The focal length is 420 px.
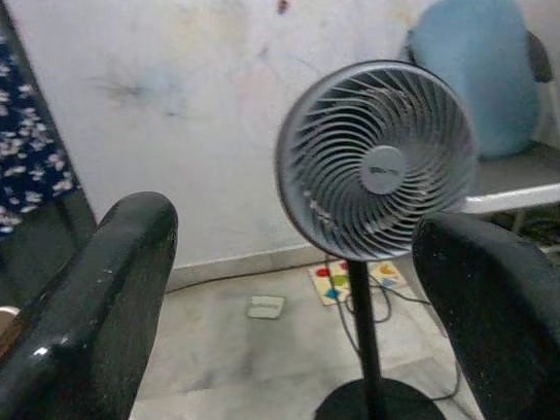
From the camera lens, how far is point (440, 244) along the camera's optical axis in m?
0.095

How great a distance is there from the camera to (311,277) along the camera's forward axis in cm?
137.6

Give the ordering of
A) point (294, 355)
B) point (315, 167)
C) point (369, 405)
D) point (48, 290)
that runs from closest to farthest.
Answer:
point (48, 290), point (315, 167), point (369, 405), point (294, 355)

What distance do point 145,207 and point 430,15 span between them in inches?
47.42

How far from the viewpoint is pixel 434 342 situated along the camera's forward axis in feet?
3.544

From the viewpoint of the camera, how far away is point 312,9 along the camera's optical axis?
1141 millimetres

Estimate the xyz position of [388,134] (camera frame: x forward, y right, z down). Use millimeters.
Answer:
(521, 134, -94)

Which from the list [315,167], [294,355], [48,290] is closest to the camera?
[48,290]

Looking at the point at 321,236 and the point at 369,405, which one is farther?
the point at 369,405

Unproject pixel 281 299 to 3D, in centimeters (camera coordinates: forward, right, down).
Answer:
(130.9, 0.4, 27.4)

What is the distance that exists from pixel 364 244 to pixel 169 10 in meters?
0.907

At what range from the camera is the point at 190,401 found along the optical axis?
1.035 meters

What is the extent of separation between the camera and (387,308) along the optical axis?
3.950 ft

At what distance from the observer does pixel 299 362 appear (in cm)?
109.0

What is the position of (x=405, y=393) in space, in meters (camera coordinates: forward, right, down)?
(0.945, 0.276, 0.405)

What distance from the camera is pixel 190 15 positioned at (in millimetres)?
1126

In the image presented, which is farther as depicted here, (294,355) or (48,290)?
(294,355)

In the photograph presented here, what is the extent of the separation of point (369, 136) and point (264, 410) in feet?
2.421

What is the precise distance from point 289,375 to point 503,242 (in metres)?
1.060

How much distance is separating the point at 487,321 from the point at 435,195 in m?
0.514

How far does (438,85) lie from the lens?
0.511 meters

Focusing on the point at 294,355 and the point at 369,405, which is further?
the point at 294,355

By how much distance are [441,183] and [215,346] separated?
846mm
